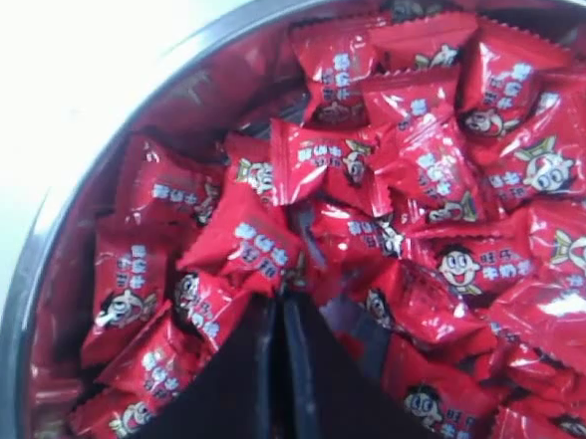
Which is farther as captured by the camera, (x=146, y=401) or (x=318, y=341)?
(x=146, y=401)

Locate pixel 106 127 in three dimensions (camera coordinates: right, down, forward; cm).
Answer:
(-5.4, -2.6, 14.0)

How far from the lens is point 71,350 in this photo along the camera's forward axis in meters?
0.150

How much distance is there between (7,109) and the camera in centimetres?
18.4

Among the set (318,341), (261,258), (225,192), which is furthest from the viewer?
(225,192)

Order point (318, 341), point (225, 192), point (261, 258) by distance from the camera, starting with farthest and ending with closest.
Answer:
point (225, 192) > point (261, 258) > point (318, 341)

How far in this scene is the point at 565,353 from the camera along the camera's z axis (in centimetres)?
13.4

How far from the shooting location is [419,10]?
0.140 metres

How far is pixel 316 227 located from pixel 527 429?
79 millimetres

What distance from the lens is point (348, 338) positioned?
0.489 ft

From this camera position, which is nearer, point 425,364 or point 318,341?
point 318,341

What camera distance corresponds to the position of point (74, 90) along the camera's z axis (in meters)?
0.181

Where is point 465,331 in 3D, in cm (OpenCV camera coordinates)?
(4.8, 3.1, 13.9)

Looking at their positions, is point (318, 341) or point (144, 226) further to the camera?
point (144, 226)

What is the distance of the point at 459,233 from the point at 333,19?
0.235ft

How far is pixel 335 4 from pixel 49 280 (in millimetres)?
113

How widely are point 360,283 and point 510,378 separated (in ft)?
0.160

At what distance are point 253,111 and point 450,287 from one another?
8.5cm

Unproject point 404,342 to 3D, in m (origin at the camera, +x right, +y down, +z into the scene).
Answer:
(0.032, 0.035, 0.143)

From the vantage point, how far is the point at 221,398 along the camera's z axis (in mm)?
74

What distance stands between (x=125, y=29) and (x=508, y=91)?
135 millimetres

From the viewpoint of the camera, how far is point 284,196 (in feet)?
0.472

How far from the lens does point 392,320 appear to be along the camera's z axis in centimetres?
14.0
